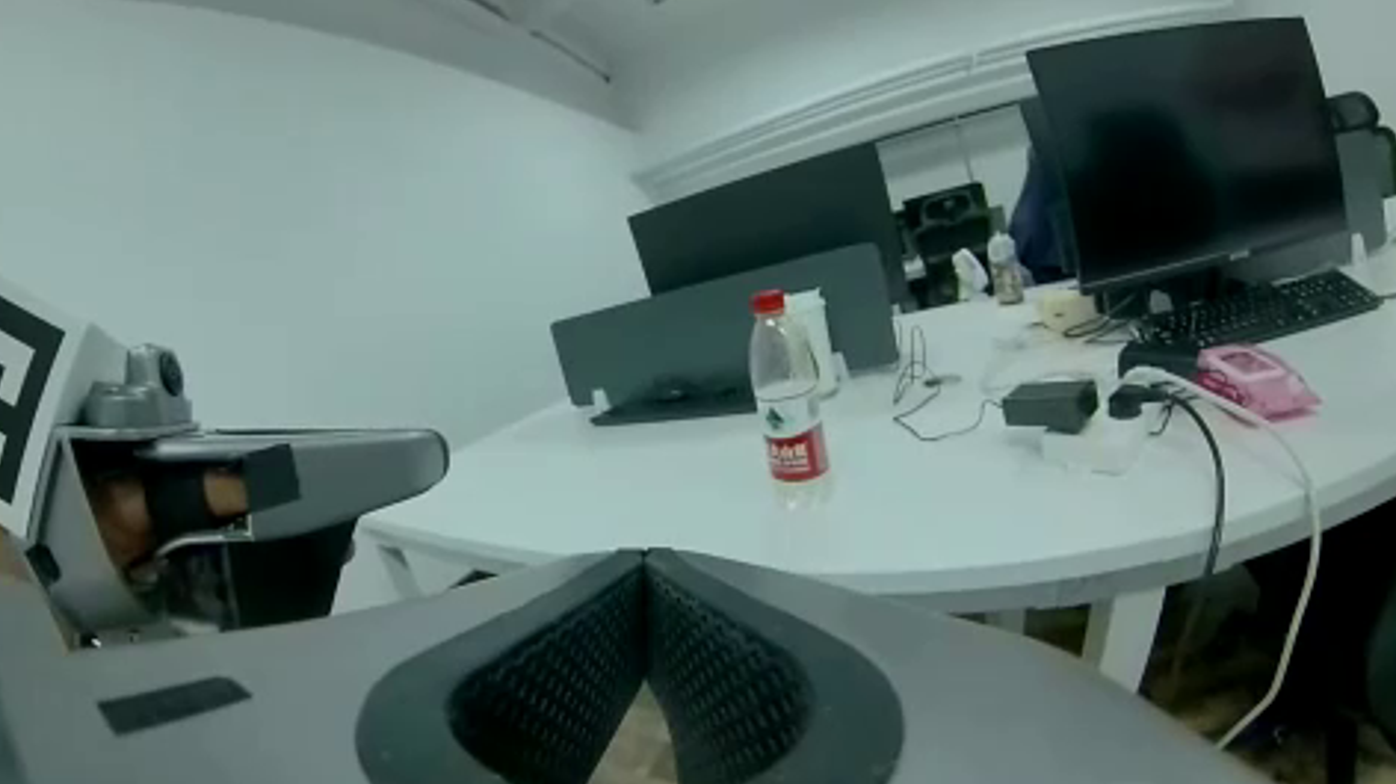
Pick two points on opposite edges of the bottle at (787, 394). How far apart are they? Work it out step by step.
Actual size ≈ 20.0 cm
Edge pixels: (768, 291), (805, 483)
Apparent size = √((805 - 768)² + (483 - 291)²) = 196 px
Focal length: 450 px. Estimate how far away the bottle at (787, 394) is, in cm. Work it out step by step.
Distance = focal length · actual size / apparent size = 450 · 20.0 / 196 = 45.9 cm
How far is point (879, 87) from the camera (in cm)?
276.4
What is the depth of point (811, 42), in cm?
294.4
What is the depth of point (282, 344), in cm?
128.4
